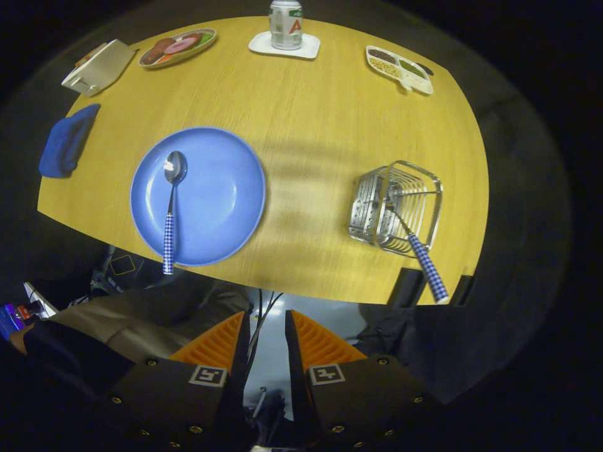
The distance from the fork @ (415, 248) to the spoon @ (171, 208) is 0.314 m.
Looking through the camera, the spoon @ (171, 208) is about 0.248 m away.
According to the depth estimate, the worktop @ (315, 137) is 0.287 m from the camera.
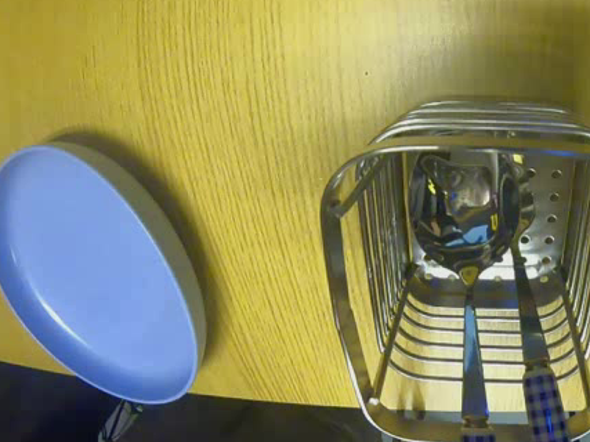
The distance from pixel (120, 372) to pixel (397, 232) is 0.273 m.
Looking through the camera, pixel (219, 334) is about 0.296 m away.
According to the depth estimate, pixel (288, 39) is 0.197 m from the camera.
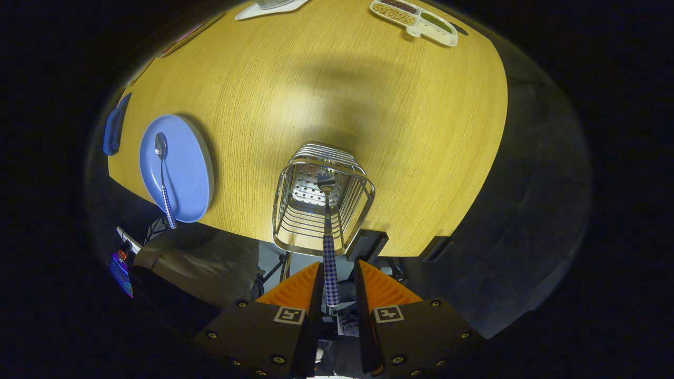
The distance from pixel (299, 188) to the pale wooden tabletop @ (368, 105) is 0.156 m.
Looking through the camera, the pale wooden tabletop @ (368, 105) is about 0.190 m away.
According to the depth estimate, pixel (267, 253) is 1.166 m from the camera.
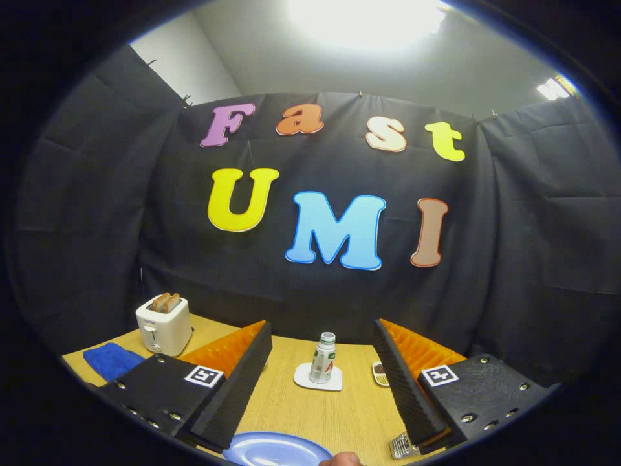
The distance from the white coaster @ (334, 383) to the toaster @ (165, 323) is 0.567 m.
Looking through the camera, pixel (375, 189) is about 0.870 m away.
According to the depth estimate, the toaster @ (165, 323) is 0.478 m from the camera.
